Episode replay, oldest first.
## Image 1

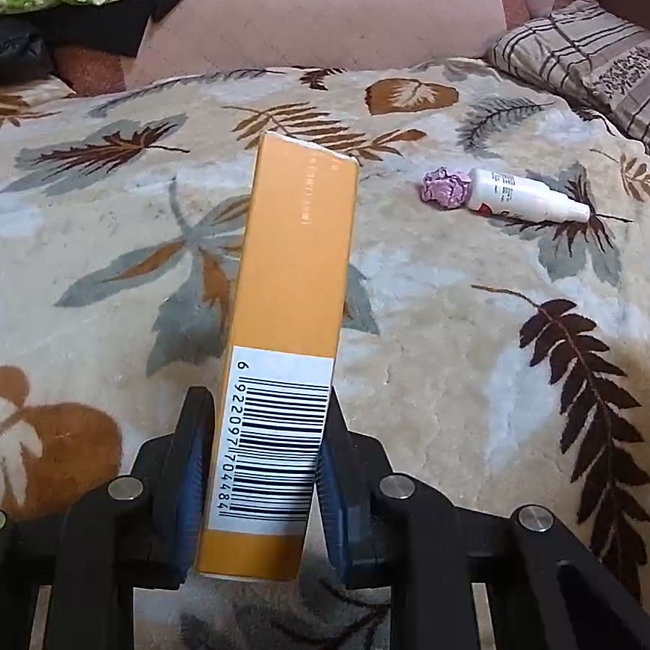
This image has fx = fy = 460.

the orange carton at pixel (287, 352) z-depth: 3.7 inches
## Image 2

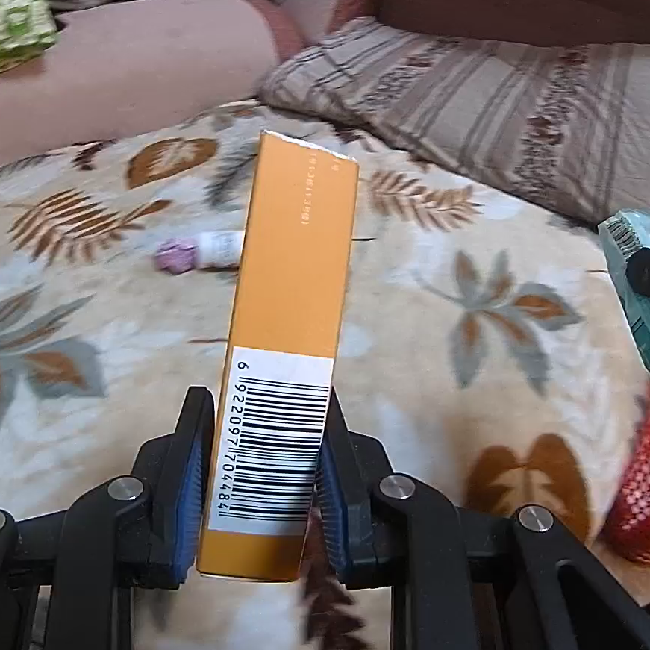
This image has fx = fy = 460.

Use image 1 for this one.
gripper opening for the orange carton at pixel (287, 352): 0.9 inches
